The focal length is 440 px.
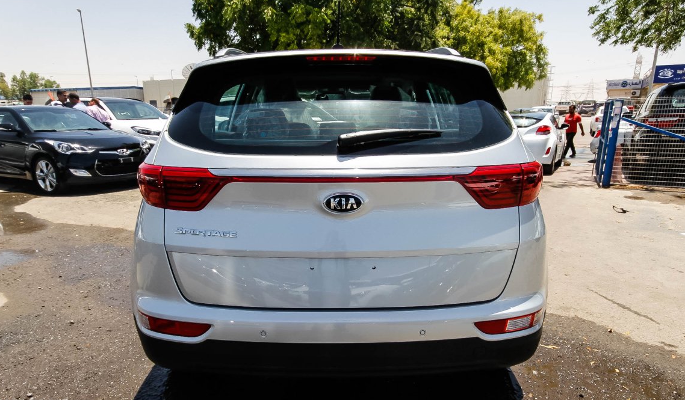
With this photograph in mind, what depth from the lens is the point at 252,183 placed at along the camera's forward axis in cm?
167

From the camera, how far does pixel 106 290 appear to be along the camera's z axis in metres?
3.80

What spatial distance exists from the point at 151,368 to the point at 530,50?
32556mm

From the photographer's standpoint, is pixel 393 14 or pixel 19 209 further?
pixel 393 14

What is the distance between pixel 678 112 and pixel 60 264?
31.1 feet

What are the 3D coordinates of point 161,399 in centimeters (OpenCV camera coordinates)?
(-98, 108, 238)

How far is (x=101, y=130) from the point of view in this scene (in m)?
8.69

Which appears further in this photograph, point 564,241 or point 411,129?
point 564,241

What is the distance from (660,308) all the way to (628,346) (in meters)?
0.82

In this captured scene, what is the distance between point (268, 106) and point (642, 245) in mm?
4891

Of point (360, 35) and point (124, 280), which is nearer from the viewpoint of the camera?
point (124, 280)

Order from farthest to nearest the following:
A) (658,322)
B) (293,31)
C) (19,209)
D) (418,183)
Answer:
(293,31) > (19,209) > (658,322) > (418,183)

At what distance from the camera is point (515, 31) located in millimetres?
29400

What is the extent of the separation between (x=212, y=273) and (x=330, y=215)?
51cm

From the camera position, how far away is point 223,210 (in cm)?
169

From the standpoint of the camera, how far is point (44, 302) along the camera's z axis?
3.56 m

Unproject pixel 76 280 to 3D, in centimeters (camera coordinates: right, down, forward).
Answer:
(-244, 74, 402)

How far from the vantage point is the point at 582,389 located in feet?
8.22

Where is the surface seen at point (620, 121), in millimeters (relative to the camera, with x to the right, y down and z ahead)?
(5055, -1424, 8117)

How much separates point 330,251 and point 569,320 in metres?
2.49

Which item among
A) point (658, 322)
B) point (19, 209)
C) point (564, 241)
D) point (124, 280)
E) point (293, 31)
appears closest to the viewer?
point (658, 322)

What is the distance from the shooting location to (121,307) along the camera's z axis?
3475 millimetres

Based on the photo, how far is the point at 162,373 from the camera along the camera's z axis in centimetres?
262
